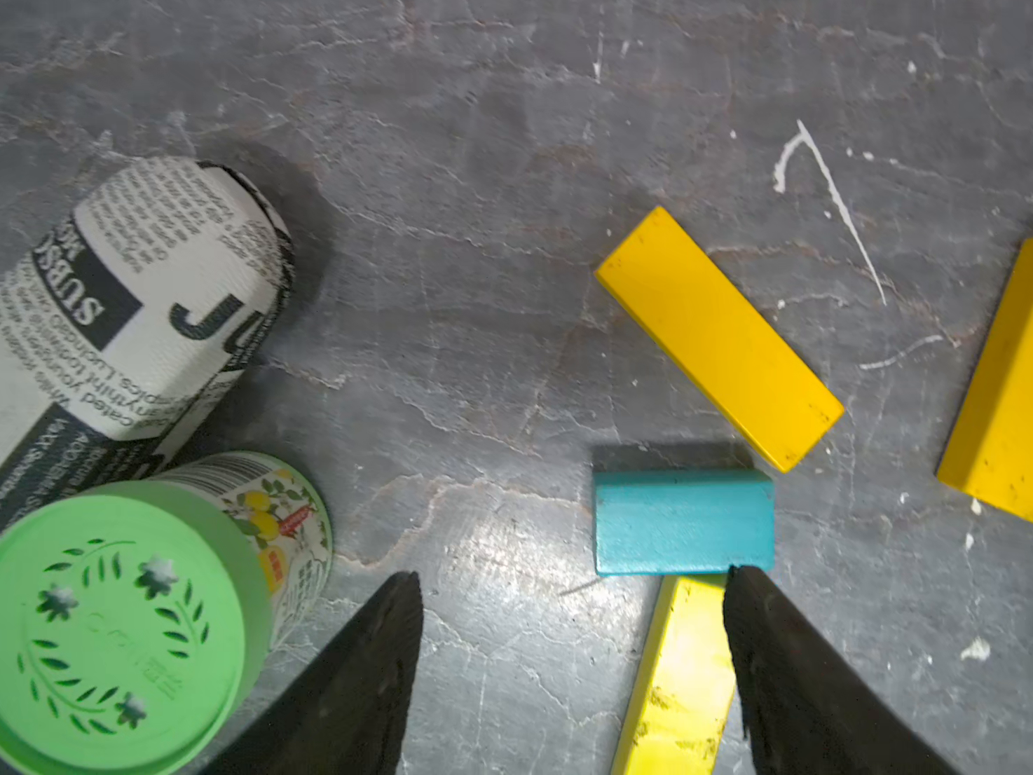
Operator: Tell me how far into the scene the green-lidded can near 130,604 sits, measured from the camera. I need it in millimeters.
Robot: Maybe 115 mm.
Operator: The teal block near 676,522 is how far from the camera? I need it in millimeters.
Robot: 158 mm.
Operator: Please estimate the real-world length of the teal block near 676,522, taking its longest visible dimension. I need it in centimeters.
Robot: Probably 6 cm.
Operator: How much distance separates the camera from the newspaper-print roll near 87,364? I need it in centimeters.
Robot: 13 cm from the camera.
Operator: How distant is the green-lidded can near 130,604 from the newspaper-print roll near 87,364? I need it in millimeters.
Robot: Looks like 59 mm.
